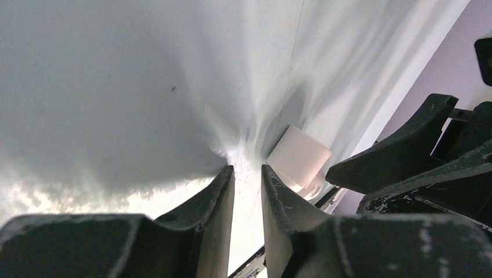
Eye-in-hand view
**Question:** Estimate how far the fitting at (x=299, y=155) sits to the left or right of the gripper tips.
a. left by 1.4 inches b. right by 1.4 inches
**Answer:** b

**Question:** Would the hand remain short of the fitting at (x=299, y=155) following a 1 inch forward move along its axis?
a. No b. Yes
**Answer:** a

